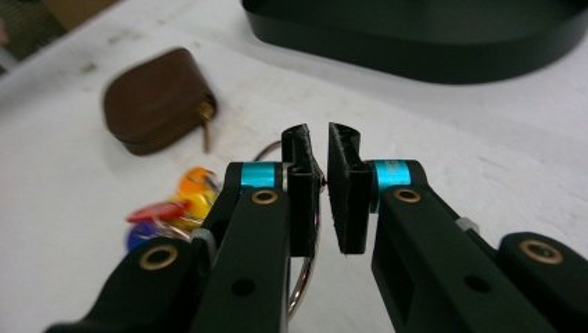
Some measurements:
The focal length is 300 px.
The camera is 14.4 centimetres above the work surface.
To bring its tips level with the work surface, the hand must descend 5.3 centimetres.
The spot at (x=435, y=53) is 2.2 centimetres above the work surface.
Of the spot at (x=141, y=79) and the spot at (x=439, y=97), the spot at (x=141, y=79) is higher.
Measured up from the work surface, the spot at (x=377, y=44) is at 2.3 centimetres.
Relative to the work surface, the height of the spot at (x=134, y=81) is 2.9 centimetres.
